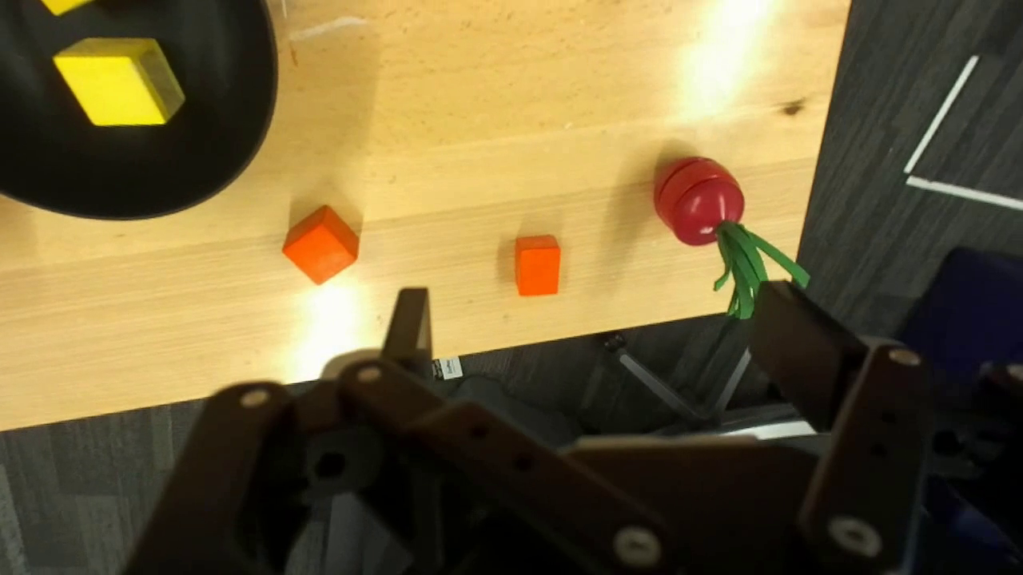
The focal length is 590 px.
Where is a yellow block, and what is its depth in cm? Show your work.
Position in the image: (115, 69)
Opposite edges: (79, 104), (165, 60)
Apparent size = √((165 − 79)² + (104 − 60)²) = 97 px
True size ≈ 4.8 cm
Distance from the camera = focal length × true size ÷ apparent size = 590 × 4.8 ÷ 97 = 29.2 cm
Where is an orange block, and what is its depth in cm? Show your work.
Position in the image: (321, 242)
Opposite edges: (299, 222), (343, 268)
Apparent size = √((343 − 299)² + (268 − 222)²) = 64 px
True size ≈ 4.1 cm
Distance from the camera = focal length × true size ÷ apparent size = 590 × 4.1 ÷ 64 = 37.8 cm
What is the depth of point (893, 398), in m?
0.092
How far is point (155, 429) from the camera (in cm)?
141.7
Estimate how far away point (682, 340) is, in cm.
149.4
